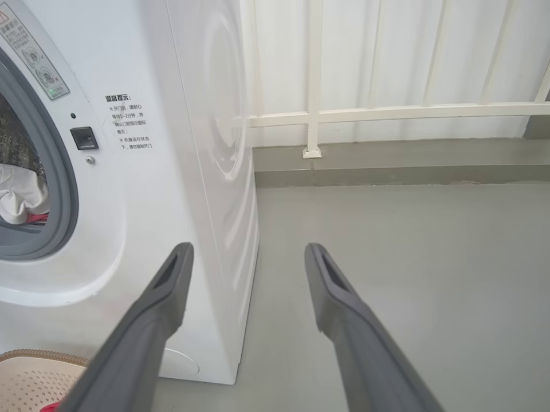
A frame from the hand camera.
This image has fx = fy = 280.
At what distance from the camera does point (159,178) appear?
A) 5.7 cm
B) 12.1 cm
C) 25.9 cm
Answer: C)
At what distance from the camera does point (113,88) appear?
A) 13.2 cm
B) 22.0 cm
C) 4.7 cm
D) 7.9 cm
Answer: B)
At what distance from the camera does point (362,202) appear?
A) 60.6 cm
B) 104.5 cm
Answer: B)
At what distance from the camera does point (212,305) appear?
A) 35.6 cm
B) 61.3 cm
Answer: A)
